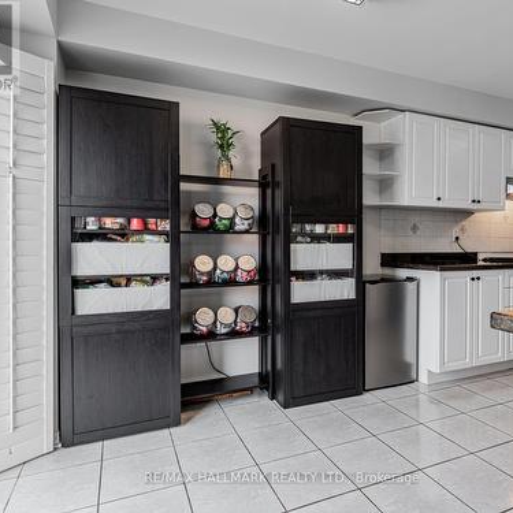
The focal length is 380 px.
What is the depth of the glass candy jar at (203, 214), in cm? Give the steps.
Endpoints: (203, 202), (203, 230)
Real size: about 19.8 cm
Size in the image = 230 - 202 = 28 px
Depth = focal length * real size / size in the image = 380 * 19.8 / 28 = 268.7 cm
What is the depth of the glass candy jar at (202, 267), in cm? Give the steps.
Endpoints: (202, 254), (202, 284)
Real size: about 21.0 cm
Size in the image = 284 - 254 = 30 px
Depth = focal length * real size / size in the image = 380 * 21.0 / 30 = 266.0 cm
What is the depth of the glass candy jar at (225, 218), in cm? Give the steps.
Endpoints: (224, 202), (224, 231)
Real size: about 20.5 cm
Size in the image = 231 - 202 = 29 px
Depth = focal length * real size / size in the image = 380 * 20.5 / 29 = 268.6 cm
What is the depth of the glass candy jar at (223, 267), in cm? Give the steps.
Endpoints: (224, 254), (224, 283)
Real size: about 20.8 cm
Size in the image = 283 - 254 = 29 px
Depth = focal length * real size / size in the image = 380 * 20.8 / 29 = 272.6 cm
